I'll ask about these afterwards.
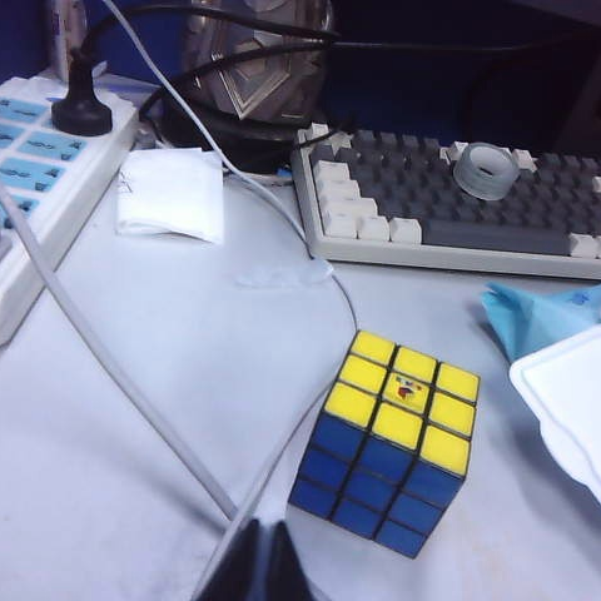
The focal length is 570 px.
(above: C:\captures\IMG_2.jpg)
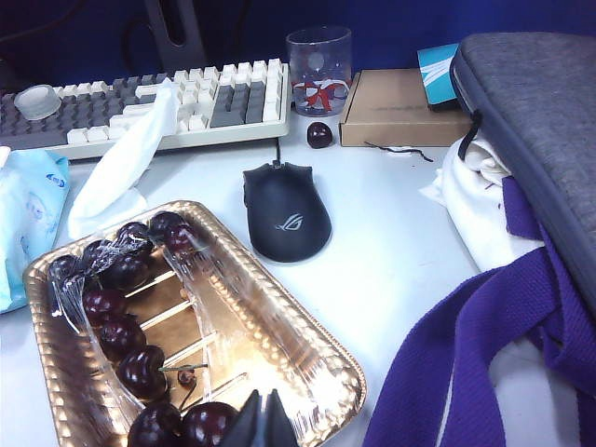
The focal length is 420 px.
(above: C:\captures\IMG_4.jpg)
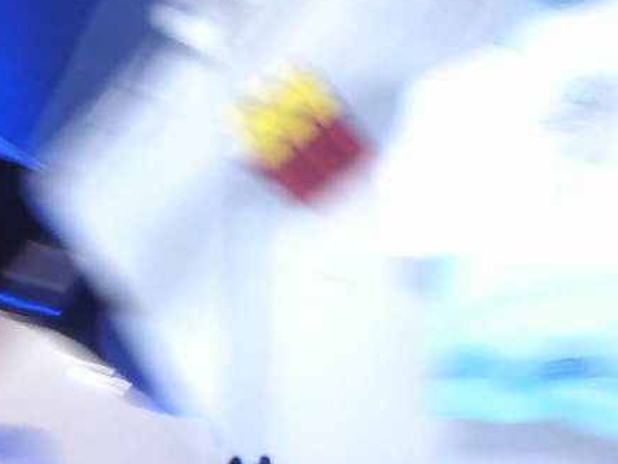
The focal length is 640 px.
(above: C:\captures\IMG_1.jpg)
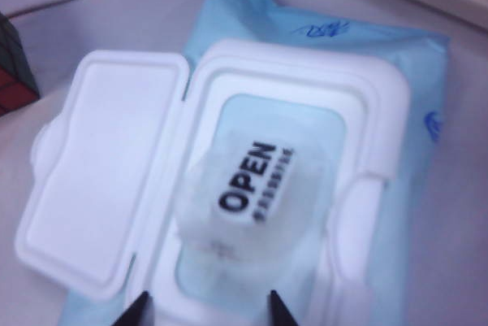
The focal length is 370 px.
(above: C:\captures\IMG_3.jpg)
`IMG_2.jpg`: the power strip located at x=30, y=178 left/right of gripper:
left
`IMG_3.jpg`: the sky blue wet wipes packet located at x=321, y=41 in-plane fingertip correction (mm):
42 right / 33 up
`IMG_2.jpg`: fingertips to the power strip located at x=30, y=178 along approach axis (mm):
256
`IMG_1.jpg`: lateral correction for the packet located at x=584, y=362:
right
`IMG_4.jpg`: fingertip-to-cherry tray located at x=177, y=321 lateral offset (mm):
77 left
